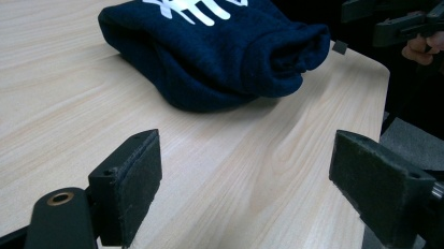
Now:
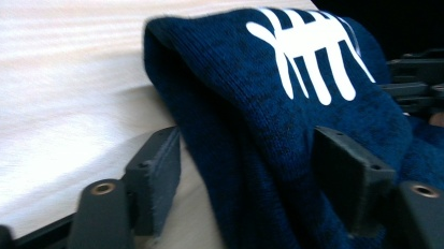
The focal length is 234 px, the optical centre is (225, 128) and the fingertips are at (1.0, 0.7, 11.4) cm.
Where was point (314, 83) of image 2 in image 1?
[199, 18]
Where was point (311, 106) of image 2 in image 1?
[199, 28]
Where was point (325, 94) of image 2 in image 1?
[209, 21]
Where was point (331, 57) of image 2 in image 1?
[209, 4]
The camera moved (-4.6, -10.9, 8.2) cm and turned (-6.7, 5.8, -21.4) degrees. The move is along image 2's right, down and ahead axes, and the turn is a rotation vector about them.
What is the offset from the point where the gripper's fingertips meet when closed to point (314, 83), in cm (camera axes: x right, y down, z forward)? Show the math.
Match in image 1: (199, 18)
Lens distortion: small
Without the rotation = (199, 18) rotated by (6.7, -5.8, 21.4) degrees = (223, -25)
Parallax in y = -25 - 83 = -108 px
Pixels from centre = -25 - 128 = -153 px
Depth = (focal length * move down - pixels from centre * move ahead) / parallax = (234 * (-10.9) - (-153) * 8.2) / (-108) = (-2550.6 - (-1254.6)) / (-108) = -1296 / (-108) = 12.0 cm
Right of the camera = (x - centre x) * depth / focal length = (314 - 225) * 12.0 / 234 = 4.6 cm
Down from the camera = (y - centre y) * depth / focal length = (83 - 128) * 12.0 / 234 = -2.3 cm
From the fingertips = (right, down, depth) - fingertips = (4.6, -2.3, 12.0) - (1.0, 0.7, 11.4) = (3.6, -3.0, 0.6) cm
Between the fingers? no
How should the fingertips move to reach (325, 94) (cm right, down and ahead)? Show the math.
Match in image 1: (209, 21)
Lens distortion: small
Without the rotation = (209, 21) rotated by (6.7, -5.8, 21.4) degrees = (232, -17)
Parallax in y = -17 - 94 = -111 px
Pixels from centre = -17 - 128 = -145 px
Depth = (focal length * move down - pixels from centre * move ahead) / parallax = (234 * (-10.9) - (-145) * 8.2) / (-111) = (-2550.6 - (-1189)) / (-111) = -1361.6 / (-111) = 12.3 cm
Right of the camera = (x - centre x) * depth / focal length = (325 - 225) * 12.3 / 234 = 5.3 cm
Down from the camera = (y - centre y) * depth / focal length = (94 - 128) * 12.3 / 234 = -1.8 cm
From the fingertips = (right, down, depth) - fingertips = (5.3, -1.8, 12.3) - (1.0, 0.7, 11.4) = (4.3, -2.5, 0.9) cm
Between the fingers? no
